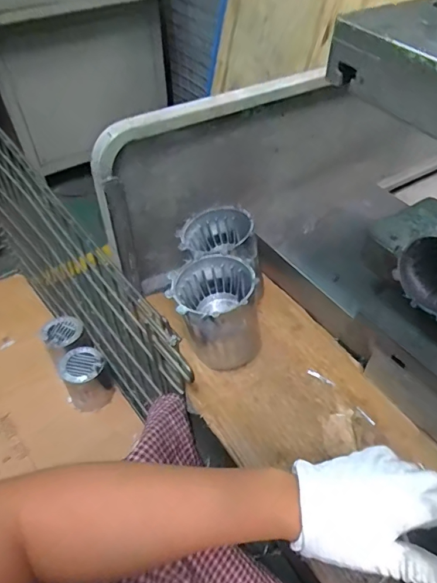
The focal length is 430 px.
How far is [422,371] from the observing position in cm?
44.9

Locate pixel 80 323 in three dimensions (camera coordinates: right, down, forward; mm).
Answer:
(-299, 73, 967)

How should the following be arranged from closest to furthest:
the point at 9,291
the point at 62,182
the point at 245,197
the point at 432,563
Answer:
the point at 432,563, the point at 245,197, the point at 9,291, the point at 62,182

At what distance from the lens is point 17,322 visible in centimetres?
129.8

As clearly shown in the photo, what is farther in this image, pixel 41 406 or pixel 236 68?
pixel 236 68

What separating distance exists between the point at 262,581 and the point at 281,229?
45.7 centimetres

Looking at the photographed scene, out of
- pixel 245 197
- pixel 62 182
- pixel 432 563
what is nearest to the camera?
pixel 432 563

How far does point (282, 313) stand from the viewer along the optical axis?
0.604 metres

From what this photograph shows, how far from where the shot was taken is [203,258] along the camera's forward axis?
51.5 cm

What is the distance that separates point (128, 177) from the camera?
0.529 m

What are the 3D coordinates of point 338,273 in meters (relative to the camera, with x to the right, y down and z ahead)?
(0.163, -0.024, 0.585)

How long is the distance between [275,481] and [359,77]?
0.301 meters

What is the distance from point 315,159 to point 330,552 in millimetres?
590

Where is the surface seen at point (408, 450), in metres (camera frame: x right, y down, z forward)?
(0.215, 0.179, 0.462)

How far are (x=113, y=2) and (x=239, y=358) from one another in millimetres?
1766

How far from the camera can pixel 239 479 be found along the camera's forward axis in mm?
328

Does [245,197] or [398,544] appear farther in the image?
[245,197]

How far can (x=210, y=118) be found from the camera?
21.58 inches

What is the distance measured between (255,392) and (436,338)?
0.705 feet

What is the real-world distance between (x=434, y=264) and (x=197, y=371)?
30.4 centimetres

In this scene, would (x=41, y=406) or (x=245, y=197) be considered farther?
(x=41, y=406)

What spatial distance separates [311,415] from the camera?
495 mm

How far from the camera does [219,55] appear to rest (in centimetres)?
176.7
